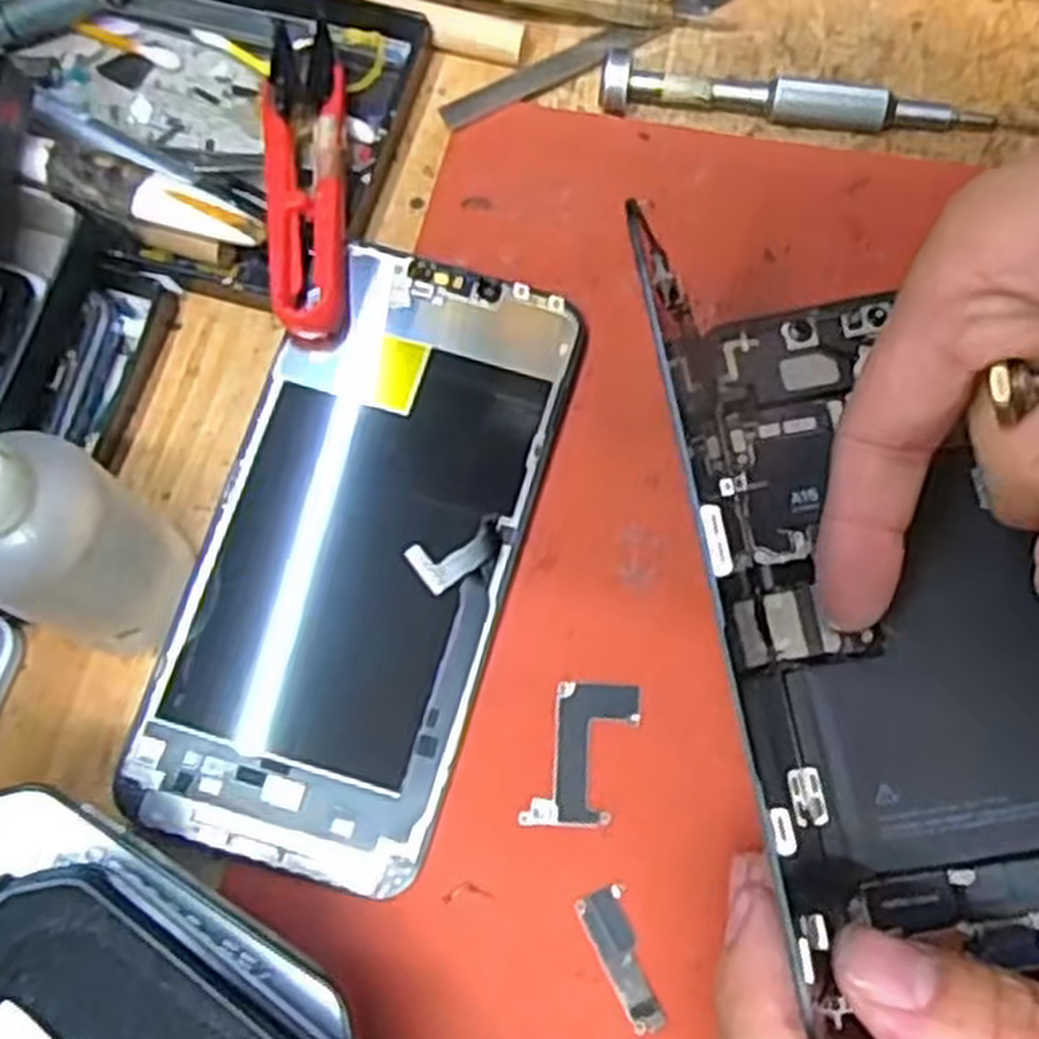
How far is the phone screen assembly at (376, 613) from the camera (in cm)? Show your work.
Endpoints: (442, 262), (252, 861)
Real size ≈ 15.7 cm
Apparent size = sqrt((442 - 252)^2 + (861 - 262)^2) = 628 px
Focal length ≈ 1020 px
Depth = focal length * real size / apparent size = 1020 * 15.7 / 628 = 25.5 cm
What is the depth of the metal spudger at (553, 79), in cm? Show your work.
Endpoints: (446, 127), (666, 25)
Real size ≈ 7.3 cm
Apparent size = sqrt((666 - 446)^2 + (127 - 25)^2) = 242 px
Depth = focal length * real size / apparent size = 1020 * 7.3 / 242 = 30.8 cm
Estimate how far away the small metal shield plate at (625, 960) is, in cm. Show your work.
Endpoints: (596, 890), (646, 1035)
Real size ≈ 3.4 cm
Apparent size = sqrt((646 - 596)^2 + (1035 - 890)^2) = 153 px
Depth = focal length * real size / apparent size = 1020 * 3.4 / 153 = 22.7 cm
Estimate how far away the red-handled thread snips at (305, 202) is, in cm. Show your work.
Endpoints: (319, 20), (321, 346)
Real size ≈ 8.9 cm
Apparent size = sqrt((321 - 319)^2 + (346 - 20)^2) = 326 px
Depth = focal length * real size / apparent size = 1020 * 8.9 / 326 = 27.8 cm
